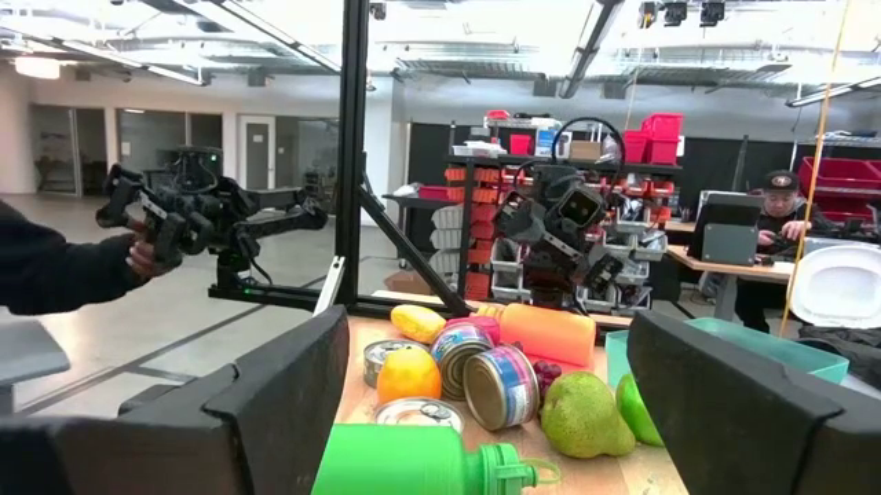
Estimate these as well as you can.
<question>Taking x as the pixel column, increasing rightward, which object would argmax over x return: the orange at (408, 378) or the pear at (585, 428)?</question>
<answer>the pear</answer>
<question>If a tool must reach the pear from the side facing the orange at (408, 378), is that left or right, from the camera's view?</question>
<answer>left</answer>
